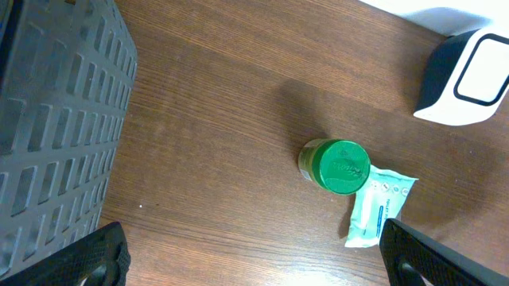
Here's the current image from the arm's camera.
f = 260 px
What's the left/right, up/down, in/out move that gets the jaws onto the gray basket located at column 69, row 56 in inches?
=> The gray basket located at column 69, row 56 is 4.6 inches to the left, 2.0 inches up and 3.8 inches forward.
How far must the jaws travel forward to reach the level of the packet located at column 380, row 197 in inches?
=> Approx. 9.4 inches.
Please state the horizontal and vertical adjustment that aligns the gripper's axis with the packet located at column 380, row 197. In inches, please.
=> To center the packet located at column 380, row 197 on the tool axis, the gripper moves 7.4 inches to the right and 6.7 inches down.
